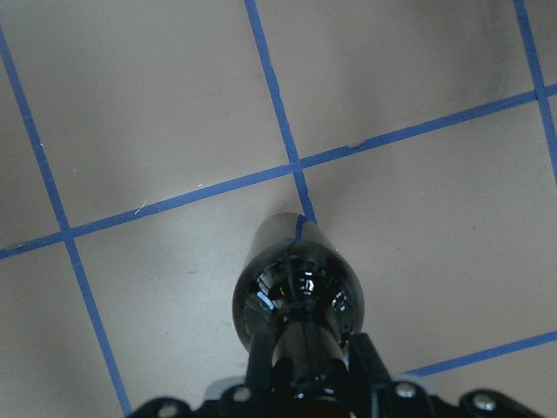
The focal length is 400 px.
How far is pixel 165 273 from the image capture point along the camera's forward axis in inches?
16.00

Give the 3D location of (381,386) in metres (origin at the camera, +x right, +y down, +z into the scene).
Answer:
(0.029, 0.052, 0.117)

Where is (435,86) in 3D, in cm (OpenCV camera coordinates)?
(14.5, -11.4, 38.2)

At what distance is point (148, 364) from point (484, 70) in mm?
443

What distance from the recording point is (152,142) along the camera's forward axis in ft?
1.29

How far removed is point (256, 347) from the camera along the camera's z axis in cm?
14.5

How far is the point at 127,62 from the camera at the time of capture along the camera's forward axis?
1.266 ft

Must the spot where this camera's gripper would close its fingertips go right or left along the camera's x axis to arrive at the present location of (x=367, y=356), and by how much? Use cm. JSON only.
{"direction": "right", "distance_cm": 1.8}

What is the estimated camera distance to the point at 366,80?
38.3 cm

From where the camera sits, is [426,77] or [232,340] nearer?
[426,77]

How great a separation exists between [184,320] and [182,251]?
7.1 cm

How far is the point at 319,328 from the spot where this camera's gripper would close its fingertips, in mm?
15

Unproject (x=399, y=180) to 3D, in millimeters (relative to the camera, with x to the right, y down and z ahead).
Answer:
(113, -25, 392)

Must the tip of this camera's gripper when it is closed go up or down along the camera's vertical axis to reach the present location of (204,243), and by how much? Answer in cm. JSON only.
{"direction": "up", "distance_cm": 2.3}

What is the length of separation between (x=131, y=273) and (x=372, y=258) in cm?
24.3

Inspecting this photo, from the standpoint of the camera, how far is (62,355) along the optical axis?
41.7 centimetres

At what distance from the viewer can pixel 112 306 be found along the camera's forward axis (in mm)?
411

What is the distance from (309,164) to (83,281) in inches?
10.14

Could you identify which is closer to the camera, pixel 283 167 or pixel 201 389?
pixel 283 167

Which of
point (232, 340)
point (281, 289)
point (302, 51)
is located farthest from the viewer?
point (232, 340)

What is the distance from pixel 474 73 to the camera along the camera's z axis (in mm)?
381

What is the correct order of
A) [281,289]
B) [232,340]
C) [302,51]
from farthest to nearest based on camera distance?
[232,340]
[302,51]
[281,289]

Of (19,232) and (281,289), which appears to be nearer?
(281,289)

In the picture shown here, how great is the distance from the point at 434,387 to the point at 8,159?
0.49 m

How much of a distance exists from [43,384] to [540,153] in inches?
21.93

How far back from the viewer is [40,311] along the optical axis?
0.41m

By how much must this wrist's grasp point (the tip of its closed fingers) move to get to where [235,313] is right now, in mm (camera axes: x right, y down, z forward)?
(-37, -1, 63)
